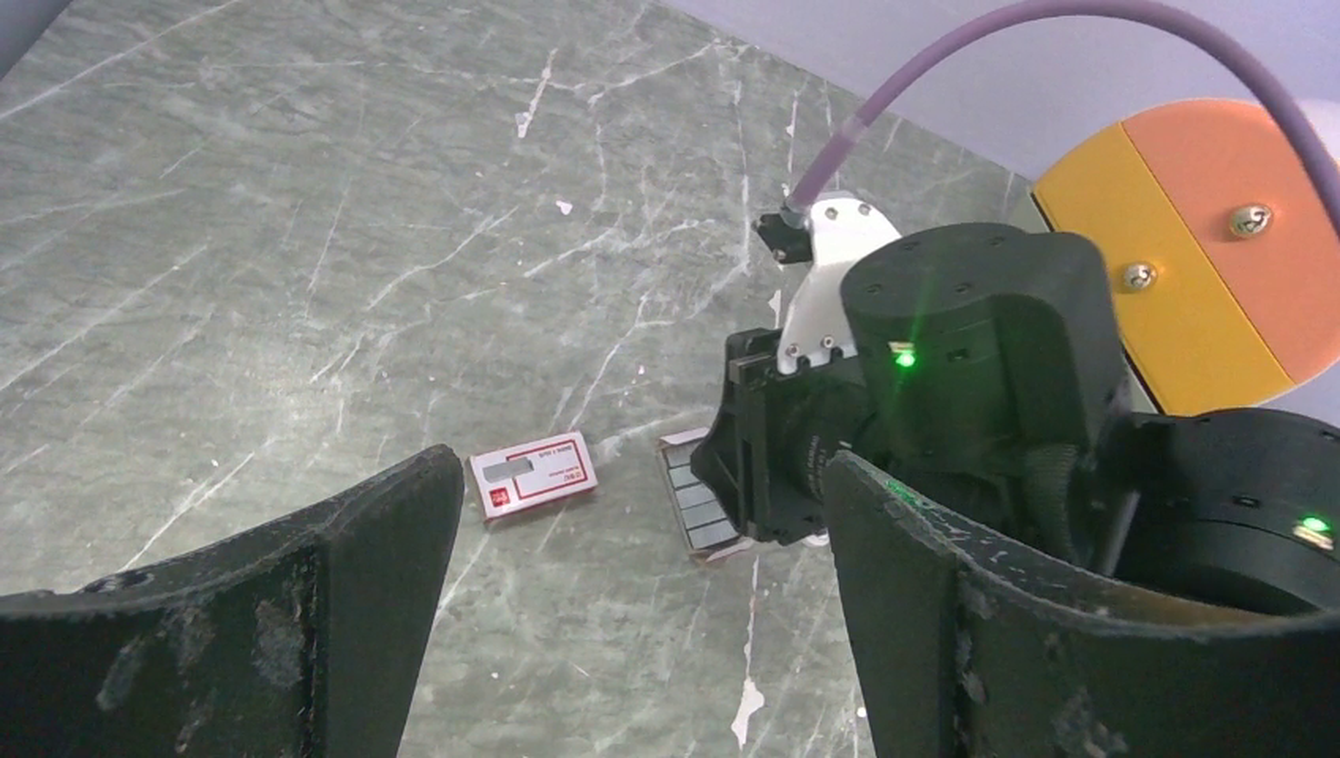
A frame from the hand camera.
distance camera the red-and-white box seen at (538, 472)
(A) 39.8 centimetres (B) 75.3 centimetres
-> (A)
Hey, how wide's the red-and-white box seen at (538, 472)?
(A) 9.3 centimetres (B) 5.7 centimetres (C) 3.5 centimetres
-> (C)
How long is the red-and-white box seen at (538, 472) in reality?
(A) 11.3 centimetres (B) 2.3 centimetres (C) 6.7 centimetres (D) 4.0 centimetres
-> (C)
